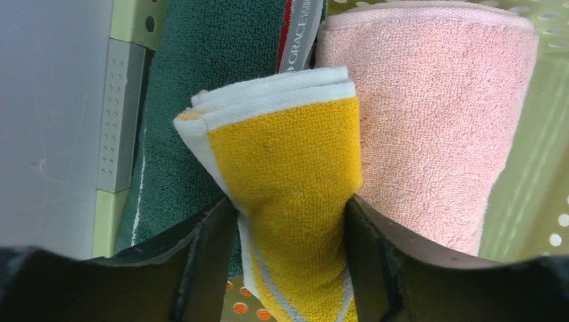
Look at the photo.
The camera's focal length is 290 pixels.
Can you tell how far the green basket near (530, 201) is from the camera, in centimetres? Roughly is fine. 21 cm
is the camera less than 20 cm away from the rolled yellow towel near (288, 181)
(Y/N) Y
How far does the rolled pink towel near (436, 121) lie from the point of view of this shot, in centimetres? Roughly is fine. 13 cm
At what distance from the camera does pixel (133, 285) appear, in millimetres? 50 mm
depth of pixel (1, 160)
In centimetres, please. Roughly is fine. 11 cm
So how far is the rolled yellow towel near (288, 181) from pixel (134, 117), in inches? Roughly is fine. 4 in
